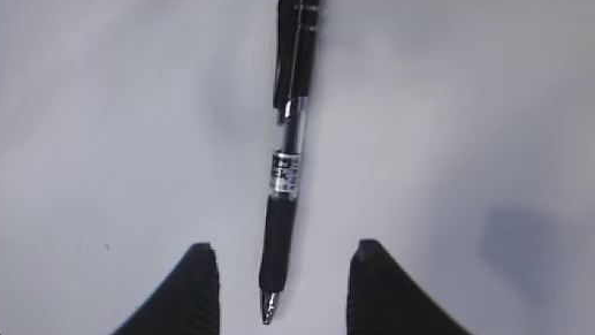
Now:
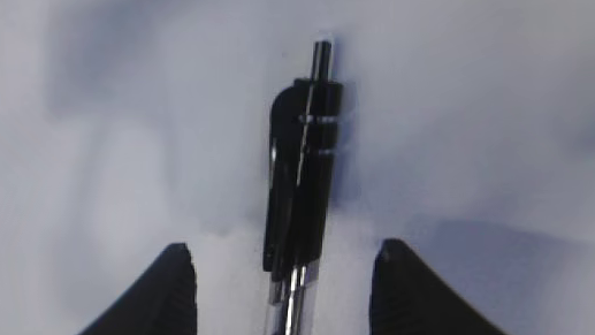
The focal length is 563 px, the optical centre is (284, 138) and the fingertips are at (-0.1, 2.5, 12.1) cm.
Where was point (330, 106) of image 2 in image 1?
out of view
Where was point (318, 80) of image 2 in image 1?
out of view
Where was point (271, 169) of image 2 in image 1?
[277, 42]
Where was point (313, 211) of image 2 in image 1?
[304, 65]
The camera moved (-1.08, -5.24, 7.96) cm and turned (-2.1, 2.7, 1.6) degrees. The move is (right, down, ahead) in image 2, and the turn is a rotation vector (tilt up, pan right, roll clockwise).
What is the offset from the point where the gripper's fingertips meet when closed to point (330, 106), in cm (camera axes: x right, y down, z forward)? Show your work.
In image 1: out of view, so can't triangulate
Depth by eye ≈ 13.1 cm
Right of the camera = (x − centre x) × depth / focal length = (330 − 284) × 13.1 / 563 = 1.1 cm
Down from the camera = (y − centre y) × depth / focal length = (106 − 138) × 13.1 / 563 = -0.7 cm
Offset = (right, down, depth) − fingertips = (1.1, -0.7, 13.1) − (-0.1, 2.5, 12.1) = (1.2, -3.2, 1.0) cm
If I closed now, would that point be between the fingertips? no
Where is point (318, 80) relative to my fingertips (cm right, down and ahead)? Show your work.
In image 1: out of view, so can't triangulate
Depth by eye ≈ 13.0 cm
Right of the camera = (x − centre x) × depth / focal length = (318 − 284) × 13.0 / 563 = 0.8 cm
Down from the camera = (y − centre y) × depth / focal length = (80 − 138) × 13.0 / 563 = -1.3 cm
Offset = (right, down, depth) − fingertips = (0.8, -1.3, 13.0) − (-0.1, 2.5, 12.1) = (0.9, -3.8, 0.9) cm
If I closed now, would that point be between the fingertips? no
